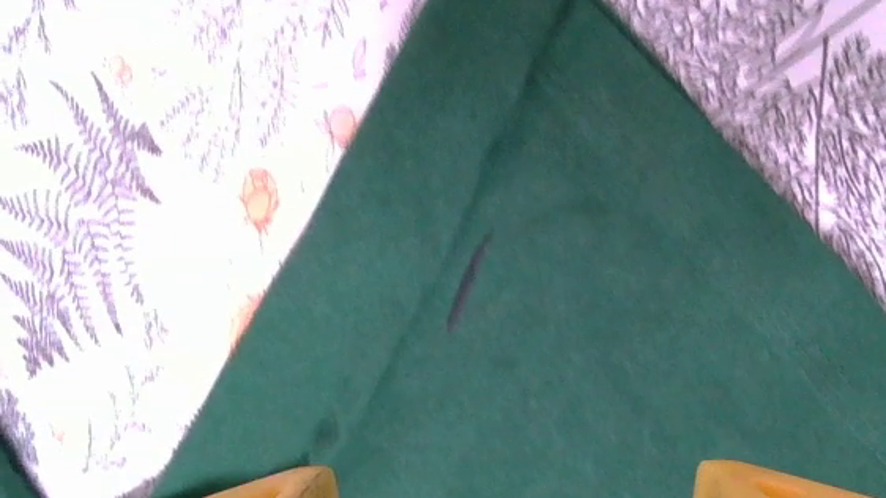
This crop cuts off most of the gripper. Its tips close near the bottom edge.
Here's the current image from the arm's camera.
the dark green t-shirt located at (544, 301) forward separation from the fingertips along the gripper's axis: 8 centimetres
